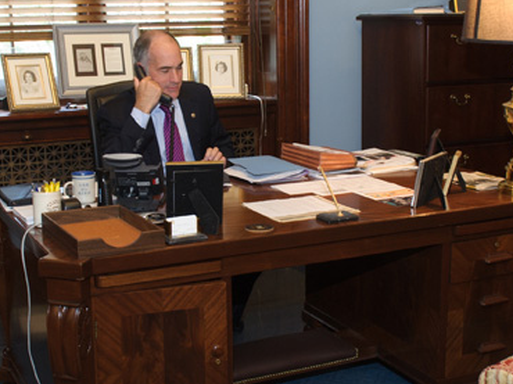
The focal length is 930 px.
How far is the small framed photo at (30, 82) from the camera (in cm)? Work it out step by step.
Endpoints: (5, 82), (55, 82)
True size ≈ 23.0 cm
Size in pixels = 55 − 5 = 50 px
Depth = focal length × true size / size in pixels = 930 × 23.0 / 50 = 427.8 cm
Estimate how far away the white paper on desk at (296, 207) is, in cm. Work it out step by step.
Endpoints: (243, 204), (337, 207)
True size ≈ 28.6 cm
Size in pixels = √((337 − 243)² + (207 − 204)²) = 94 px
Depth = focal length × true size / size in pixels = 930 × 28.6 / 94 = 283.0 cm
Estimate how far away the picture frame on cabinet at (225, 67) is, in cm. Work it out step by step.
Endpoints: (222, 43), (222, 98)
True size ≈ 27.4 cm
Size in pixels = 98 − 43 = 55 px
Depth = focal length × true size / size in pixels = 930 × 27.4 / 55 = 463.3 cm
